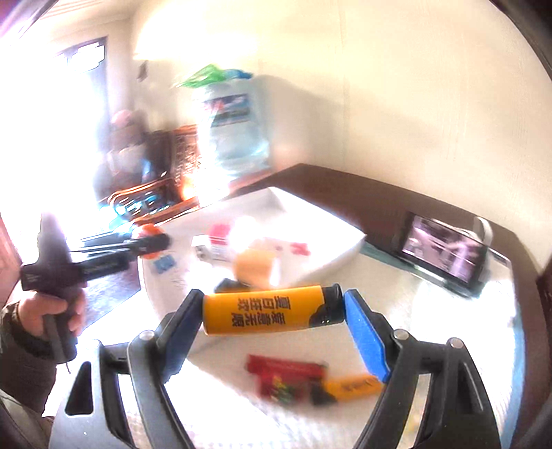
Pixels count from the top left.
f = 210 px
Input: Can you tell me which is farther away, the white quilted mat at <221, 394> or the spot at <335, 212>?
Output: The spot at <335, 212>.
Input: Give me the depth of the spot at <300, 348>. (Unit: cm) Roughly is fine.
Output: Approximately 20 centimeters.
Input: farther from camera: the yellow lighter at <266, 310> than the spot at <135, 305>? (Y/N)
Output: N.
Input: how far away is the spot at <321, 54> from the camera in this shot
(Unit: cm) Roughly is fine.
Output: Approximately 54 centimeters.
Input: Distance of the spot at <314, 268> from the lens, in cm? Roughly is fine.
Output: Approximately 25 centimeters.
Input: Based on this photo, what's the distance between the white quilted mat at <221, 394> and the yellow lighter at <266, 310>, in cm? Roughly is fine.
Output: Approximately 14 centimeters.
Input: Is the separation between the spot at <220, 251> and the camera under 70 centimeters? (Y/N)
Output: Y.
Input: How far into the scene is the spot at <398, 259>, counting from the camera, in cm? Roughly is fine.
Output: Approximately 31 centimeters.
